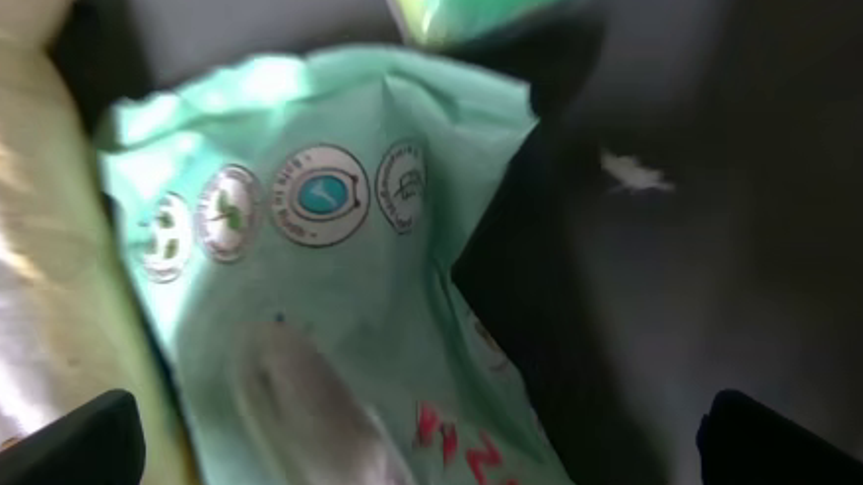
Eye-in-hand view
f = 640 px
lateral delta fingertips to the green packet @ (x=304, y=172) -> Left 1.5 centimeters
How far away along the pointing direction is the green packet @ (x=304, y=172) from the gripper fingertips? -> 1.4 centimeters
up or down in the cam view to aim at the green packet @ (x=304, y=172) -> Up
